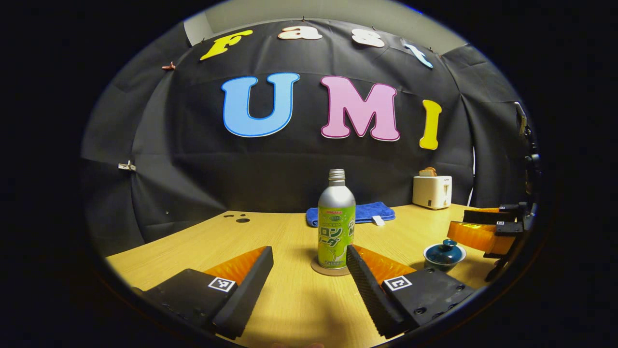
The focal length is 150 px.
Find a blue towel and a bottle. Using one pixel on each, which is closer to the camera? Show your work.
Blue towel: at (372, 209), depth: about 51.8 cm
Bottle: at (338, 202), depth: about 20.9 cm
Depths: 20.9 < 51.8
Answer: bottle
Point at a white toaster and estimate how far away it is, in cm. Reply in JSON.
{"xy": [432, 187], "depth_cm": 49.5}
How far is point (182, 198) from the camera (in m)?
0.461
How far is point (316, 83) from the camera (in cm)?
46.4
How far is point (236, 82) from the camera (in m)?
0.434
